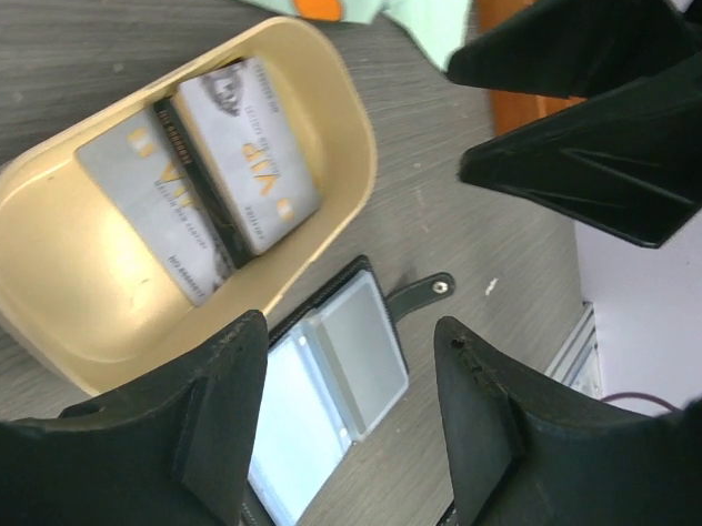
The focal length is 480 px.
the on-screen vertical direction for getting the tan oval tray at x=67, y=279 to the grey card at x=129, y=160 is up
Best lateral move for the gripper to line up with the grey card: left.
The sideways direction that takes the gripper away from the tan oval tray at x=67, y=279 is right.
